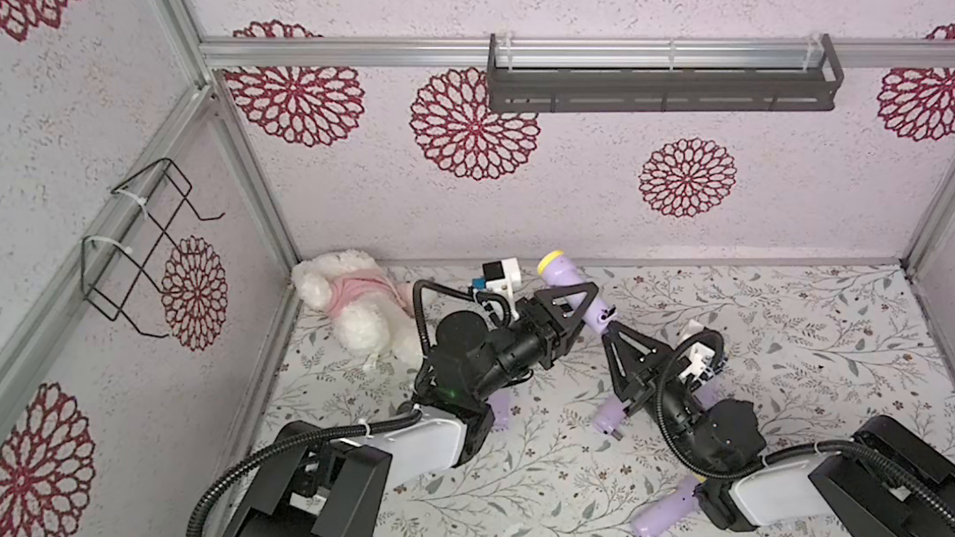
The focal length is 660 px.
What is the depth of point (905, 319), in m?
1.150
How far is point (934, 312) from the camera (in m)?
1.228
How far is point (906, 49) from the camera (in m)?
0.947
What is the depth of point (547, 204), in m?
1.182
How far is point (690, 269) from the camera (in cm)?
122.8
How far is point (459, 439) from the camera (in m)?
0.687
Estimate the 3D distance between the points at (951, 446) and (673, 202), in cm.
59.7
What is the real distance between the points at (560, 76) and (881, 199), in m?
0.626
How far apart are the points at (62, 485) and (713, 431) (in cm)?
71.2
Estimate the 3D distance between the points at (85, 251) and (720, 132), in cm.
88.5
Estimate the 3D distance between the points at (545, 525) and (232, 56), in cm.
79.9
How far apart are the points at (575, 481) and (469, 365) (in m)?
0.334
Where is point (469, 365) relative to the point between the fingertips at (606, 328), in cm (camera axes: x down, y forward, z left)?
3.9, -12.0, 15.2
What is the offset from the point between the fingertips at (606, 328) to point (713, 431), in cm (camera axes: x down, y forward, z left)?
10.9, -12.7, -10.7
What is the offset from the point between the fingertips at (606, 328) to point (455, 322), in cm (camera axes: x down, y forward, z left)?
-0.7, -11.3, 16.9
